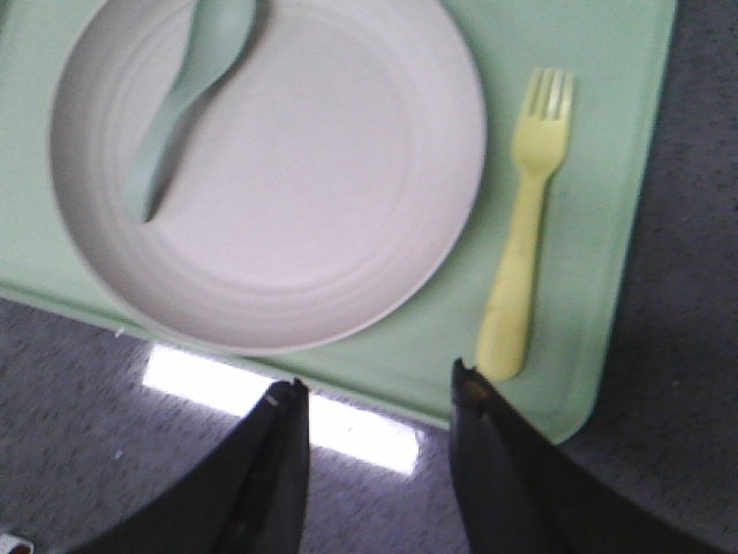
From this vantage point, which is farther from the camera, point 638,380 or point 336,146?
point 336,146

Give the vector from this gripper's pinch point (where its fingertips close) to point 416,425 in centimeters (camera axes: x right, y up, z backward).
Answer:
(2.3, -4.9, -17.0)

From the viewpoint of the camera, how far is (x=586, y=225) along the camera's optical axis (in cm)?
28.7

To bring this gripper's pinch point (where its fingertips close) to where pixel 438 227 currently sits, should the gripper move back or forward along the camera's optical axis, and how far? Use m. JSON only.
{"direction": "forward", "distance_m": 0.167}

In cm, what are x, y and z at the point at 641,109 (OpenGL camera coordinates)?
(13.9, 7.8, -28.9)

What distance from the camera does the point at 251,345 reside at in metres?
0.273

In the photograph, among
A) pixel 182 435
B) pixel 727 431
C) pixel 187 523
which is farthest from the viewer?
pixel 182 435

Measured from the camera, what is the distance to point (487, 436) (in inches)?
3.44

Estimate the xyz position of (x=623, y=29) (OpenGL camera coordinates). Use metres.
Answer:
(0.134, 0.121, -0.297)

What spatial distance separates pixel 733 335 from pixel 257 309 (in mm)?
233

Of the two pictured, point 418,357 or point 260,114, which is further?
point 260,114

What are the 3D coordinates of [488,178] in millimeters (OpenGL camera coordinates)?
(64, 44, -297)

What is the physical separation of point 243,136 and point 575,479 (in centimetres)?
27.7

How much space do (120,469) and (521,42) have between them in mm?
311

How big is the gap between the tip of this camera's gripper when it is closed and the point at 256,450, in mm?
38

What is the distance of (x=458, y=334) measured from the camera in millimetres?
289

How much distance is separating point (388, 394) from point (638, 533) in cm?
22.9

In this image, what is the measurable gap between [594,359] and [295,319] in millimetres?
147

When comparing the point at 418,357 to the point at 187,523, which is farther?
the point at 418,357

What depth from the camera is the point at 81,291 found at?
317 millimetres

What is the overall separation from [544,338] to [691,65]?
15.8 centimetres

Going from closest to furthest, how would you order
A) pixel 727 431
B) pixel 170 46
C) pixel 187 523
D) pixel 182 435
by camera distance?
pixel 187 523, pixel 727 431, pixel 182 435, pixel 170 46

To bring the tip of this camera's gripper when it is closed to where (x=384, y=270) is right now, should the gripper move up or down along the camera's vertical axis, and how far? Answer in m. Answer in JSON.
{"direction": "up", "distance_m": 0.028}

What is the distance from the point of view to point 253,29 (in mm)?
323

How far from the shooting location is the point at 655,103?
286 millimetres

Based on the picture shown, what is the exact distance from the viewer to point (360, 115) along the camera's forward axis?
1.014 feet

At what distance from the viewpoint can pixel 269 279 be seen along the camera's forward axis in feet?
1.001
